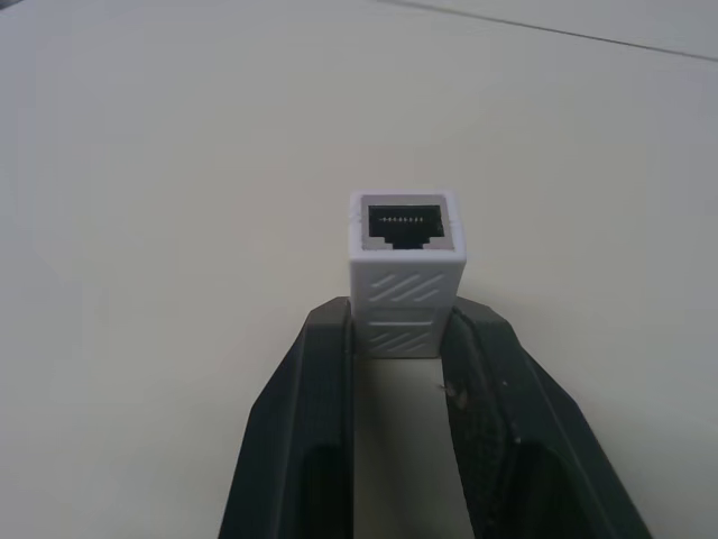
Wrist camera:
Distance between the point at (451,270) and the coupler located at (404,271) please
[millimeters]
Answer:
8 mm.
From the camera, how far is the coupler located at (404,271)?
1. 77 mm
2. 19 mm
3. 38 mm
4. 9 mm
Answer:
1
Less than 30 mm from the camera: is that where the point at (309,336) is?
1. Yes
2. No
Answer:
2
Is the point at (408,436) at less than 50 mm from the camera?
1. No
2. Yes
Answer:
1
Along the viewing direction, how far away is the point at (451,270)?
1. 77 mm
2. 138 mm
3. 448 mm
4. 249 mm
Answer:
1
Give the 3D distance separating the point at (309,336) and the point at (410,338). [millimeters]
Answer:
25 mm.
